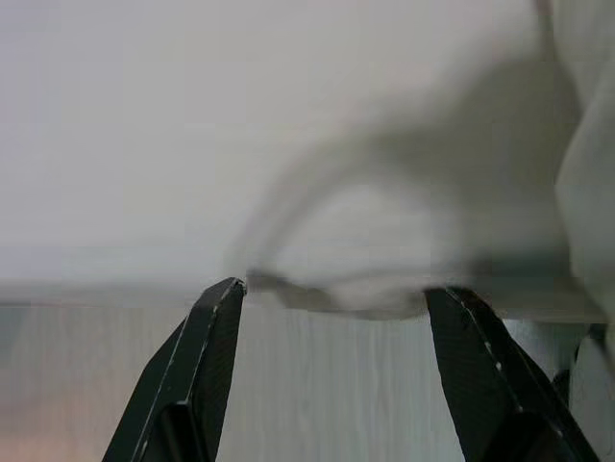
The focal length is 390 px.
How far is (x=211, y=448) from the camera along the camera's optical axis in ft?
0.298

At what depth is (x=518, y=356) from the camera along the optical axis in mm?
73

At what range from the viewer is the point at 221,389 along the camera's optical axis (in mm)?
100

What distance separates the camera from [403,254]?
10.4 centimetres

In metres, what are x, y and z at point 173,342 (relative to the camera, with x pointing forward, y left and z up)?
(0.080, 0.028, -0.023)

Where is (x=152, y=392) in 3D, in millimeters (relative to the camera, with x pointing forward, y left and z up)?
(66, 27, -28)

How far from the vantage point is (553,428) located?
0.208 feet

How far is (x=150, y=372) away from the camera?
0.069 m

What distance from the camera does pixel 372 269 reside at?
0.103 meters

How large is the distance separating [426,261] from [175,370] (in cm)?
6.6

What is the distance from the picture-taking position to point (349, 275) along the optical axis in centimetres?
10.5

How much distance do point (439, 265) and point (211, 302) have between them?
2.32 inches

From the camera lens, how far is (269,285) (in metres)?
0.117

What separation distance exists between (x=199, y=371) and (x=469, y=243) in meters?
0.071

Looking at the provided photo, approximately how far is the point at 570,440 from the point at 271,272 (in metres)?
0.079

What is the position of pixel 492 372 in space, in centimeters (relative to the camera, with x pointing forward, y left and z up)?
(7.3, -3.4, -2.7)

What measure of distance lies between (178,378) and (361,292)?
0.169ft
